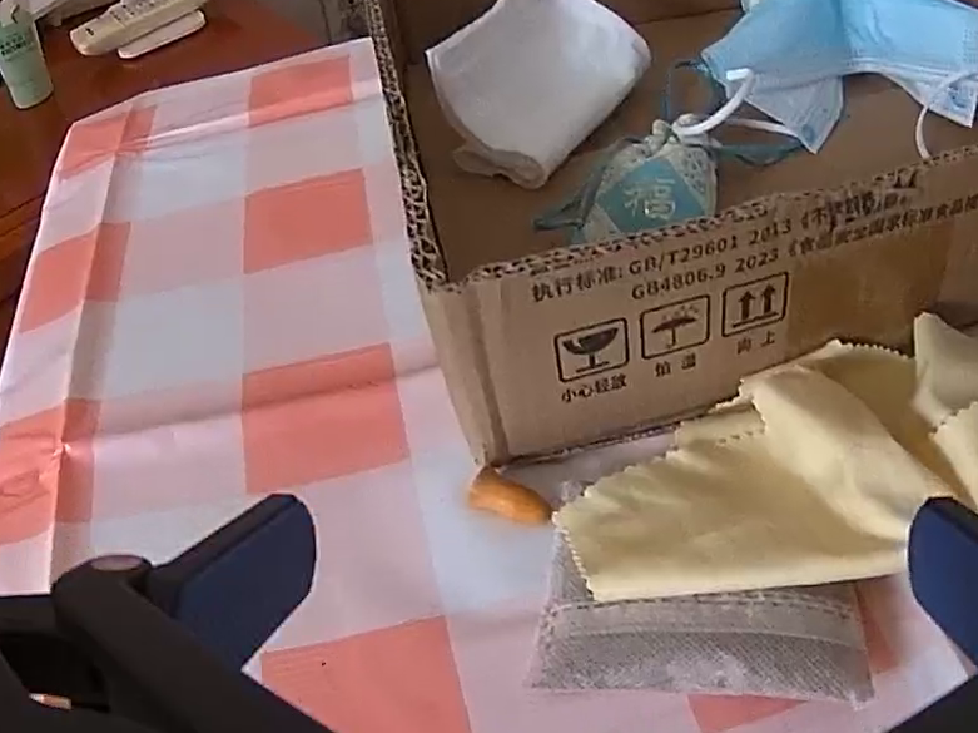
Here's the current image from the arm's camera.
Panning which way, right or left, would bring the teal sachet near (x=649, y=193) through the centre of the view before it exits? right
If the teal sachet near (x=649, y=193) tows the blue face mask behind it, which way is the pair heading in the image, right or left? left
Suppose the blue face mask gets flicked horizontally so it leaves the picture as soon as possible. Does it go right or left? right
